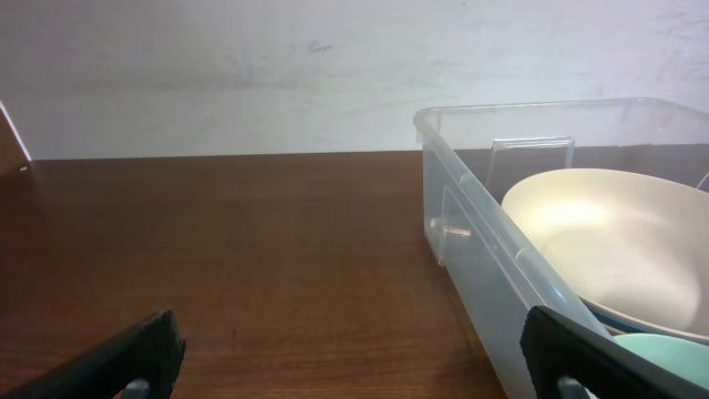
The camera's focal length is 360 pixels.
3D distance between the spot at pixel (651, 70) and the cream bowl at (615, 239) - 16 in.
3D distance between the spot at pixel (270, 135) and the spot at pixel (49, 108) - 14 in.
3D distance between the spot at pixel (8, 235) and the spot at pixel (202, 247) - 10 in.
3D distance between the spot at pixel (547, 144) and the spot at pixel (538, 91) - 9 in.
